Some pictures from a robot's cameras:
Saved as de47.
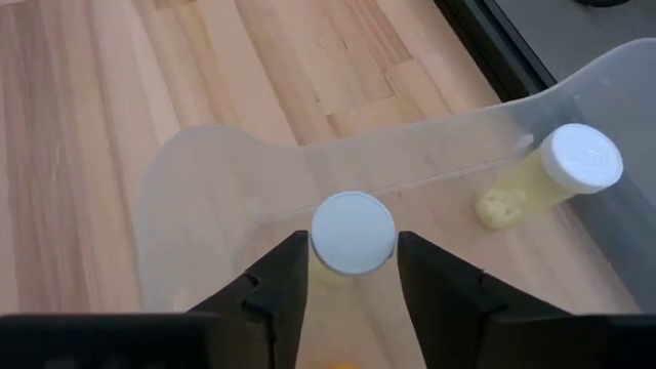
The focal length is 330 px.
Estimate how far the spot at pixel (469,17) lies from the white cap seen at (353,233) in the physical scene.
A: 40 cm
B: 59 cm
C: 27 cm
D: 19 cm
D
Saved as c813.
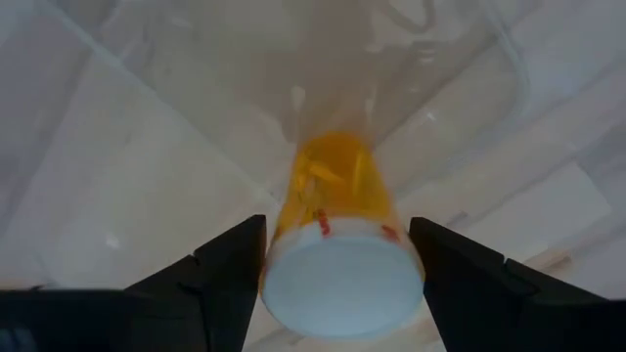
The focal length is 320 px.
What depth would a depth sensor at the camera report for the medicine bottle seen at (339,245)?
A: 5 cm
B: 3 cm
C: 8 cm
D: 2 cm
C
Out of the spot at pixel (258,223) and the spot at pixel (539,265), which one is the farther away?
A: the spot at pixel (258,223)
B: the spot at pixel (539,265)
B
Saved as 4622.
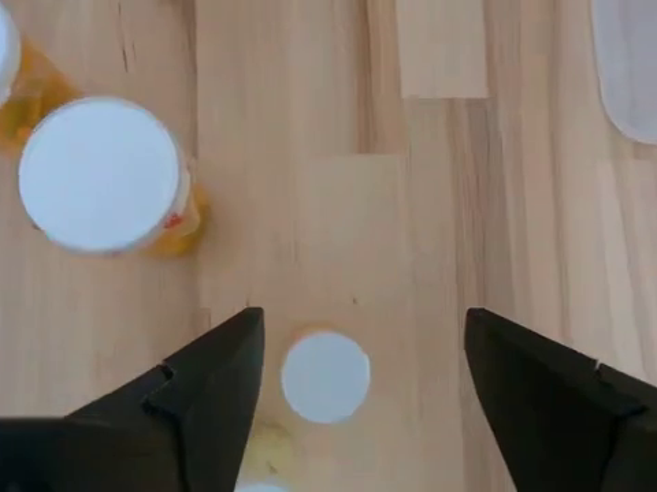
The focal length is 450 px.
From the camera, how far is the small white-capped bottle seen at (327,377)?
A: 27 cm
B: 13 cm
B
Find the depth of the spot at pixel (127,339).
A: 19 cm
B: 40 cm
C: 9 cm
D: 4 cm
A
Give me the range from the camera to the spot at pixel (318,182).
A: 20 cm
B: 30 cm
A
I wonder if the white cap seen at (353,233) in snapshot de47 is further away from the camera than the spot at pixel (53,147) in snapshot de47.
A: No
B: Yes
A
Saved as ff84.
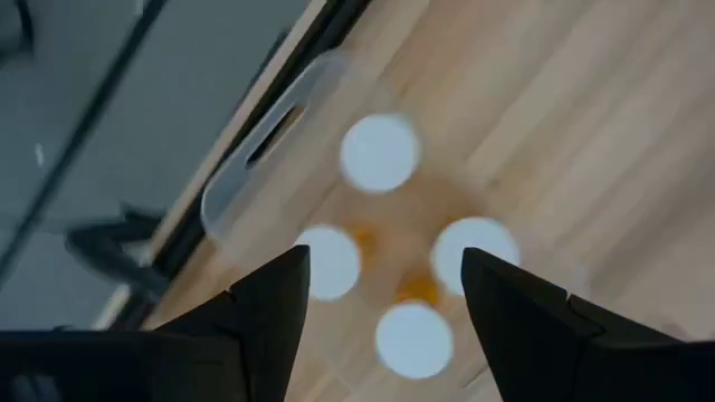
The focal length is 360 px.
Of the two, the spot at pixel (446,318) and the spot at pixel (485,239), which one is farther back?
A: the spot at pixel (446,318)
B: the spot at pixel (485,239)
A
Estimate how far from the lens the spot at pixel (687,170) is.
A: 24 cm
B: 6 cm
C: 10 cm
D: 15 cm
A
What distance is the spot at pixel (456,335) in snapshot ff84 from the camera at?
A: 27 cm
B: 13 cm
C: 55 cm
A
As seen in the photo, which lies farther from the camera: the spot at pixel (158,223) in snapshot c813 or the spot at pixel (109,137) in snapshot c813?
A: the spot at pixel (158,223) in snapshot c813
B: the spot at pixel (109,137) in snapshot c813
A
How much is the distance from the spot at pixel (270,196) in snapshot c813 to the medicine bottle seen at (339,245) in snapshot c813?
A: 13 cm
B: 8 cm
B
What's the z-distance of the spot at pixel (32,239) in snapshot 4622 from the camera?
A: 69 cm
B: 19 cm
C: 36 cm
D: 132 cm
B
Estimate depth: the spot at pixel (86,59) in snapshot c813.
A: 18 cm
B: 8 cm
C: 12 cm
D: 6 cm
C
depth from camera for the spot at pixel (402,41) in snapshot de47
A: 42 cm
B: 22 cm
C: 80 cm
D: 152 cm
B
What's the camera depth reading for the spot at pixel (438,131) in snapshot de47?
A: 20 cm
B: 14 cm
A
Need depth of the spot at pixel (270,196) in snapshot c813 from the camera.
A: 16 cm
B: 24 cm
A
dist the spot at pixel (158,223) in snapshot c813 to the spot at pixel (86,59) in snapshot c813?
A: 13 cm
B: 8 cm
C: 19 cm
B
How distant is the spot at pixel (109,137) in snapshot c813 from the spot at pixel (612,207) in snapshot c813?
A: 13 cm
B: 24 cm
B
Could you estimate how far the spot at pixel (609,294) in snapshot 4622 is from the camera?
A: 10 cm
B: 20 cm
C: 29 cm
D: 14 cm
B
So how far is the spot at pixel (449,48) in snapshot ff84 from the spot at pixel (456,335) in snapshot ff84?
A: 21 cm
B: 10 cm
A
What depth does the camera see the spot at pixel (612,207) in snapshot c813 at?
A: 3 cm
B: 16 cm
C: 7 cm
B
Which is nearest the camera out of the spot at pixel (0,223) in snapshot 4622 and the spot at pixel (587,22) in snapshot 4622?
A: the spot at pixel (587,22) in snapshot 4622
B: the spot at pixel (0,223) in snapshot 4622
B
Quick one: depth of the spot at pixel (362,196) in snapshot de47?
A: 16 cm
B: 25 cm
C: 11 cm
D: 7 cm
C
